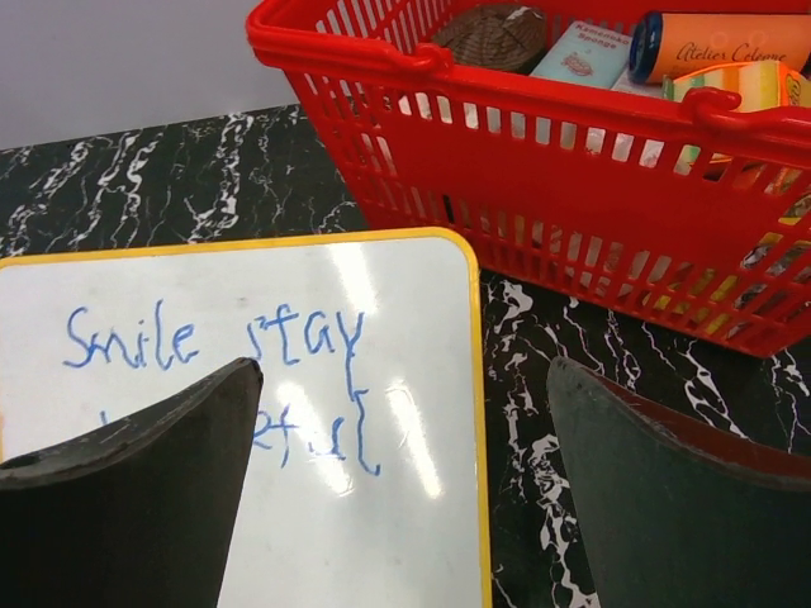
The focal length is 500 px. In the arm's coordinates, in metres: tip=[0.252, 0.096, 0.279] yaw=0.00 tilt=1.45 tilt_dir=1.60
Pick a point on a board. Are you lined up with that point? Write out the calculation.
Board: at (364, 503)
Where the gripper would land if it went straight down: (461, 498)
Error right in the picture ≈ -0.060 m
Error up in the picture ≈ 0.000 m
Picture right, in the arm's axes = (cos(yaw), sin(yaw)) = (cos(0.00), sin(0.00)) = (1.000, 0.000)
Picture up, in the arm's axes = (-sin(yaw), cos(yaw)) = (0.000, 1.000)
Move = error right * picture right + error up * picture up = -0.060 * (1.000, 0.000) + 0.000 * (0.000, 1.000) = (-0.060, 0.000) m
Target = tip + move = (0.252, 0.096) + (-0.060, 0.000) = (0.192, 0.096) m
Distance to move = sqrt((-0.060)^2 + 0.000^2) = 0.060 m
Lined up (within 0.02 m)? 0.060 >= 0.02, so no
